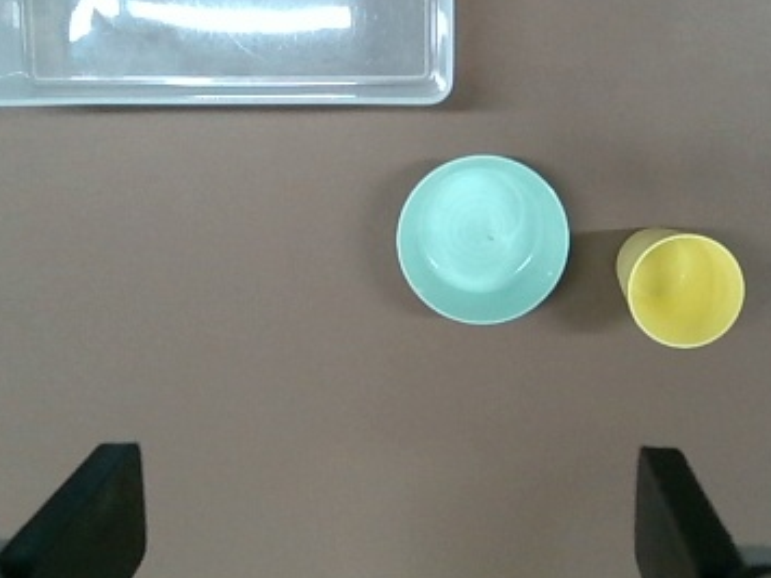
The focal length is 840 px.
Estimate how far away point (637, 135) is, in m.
0.618
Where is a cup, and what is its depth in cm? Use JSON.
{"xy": [678, 278], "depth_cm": 60.1}
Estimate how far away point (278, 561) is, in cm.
65.6
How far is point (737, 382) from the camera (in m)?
0.643
